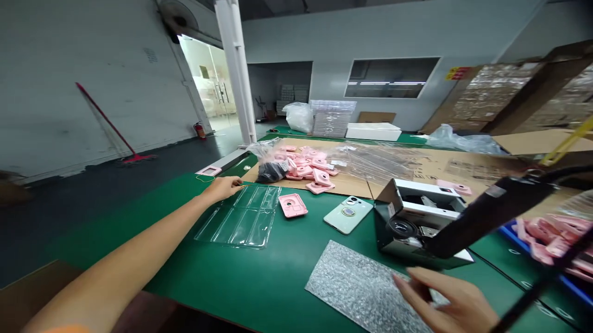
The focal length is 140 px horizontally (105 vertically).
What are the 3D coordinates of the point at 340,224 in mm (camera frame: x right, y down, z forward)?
(135, 200, 392)

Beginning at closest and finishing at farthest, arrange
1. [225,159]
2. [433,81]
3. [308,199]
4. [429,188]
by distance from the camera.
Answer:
[429,188], [308,199], [225,159], [433,81]

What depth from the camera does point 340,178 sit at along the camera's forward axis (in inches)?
23.65

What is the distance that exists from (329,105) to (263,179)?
36.34 inches

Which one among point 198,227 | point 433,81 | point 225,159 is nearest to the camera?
point 198,227

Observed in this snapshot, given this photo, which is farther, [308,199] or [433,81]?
[433,81]

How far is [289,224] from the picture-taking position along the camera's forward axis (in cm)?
39.6

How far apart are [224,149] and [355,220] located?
4610 mm

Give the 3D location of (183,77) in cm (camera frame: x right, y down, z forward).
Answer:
(-195.9, -219.4, 260.0)

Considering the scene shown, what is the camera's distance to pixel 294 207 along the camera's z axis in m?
0.438

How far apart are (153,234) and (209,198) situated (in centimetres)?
12.8

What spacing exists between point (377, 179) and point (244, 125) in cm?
79.0

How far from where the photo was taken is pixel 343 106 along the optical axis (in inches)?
41.76

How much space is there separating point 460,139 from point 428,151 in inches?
11.85

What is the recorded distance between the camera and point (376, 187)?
0.554 metres

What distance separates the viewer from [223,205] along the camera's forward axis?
455 millimetres

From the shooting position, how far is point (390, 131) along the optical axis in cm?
114.5

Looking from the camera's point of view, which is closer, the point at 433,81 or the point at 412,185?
the point at 412,185

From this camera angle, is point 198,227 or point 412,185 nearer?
point 412,185

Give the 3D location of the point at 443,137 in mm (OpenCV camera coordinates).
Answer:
(1127, -311, 1061)

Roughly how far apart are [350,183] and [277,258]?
1.374ft

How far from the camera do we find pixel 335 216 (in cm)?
41.5

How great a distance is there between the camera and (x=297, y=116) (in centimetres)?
134.7
